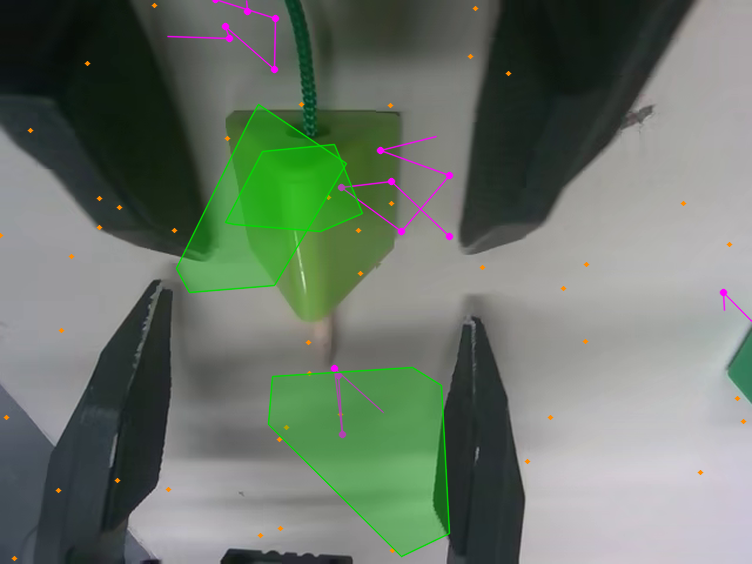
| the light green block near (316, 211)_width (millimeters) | 30 |
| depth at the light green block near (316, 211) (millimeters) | 76 |
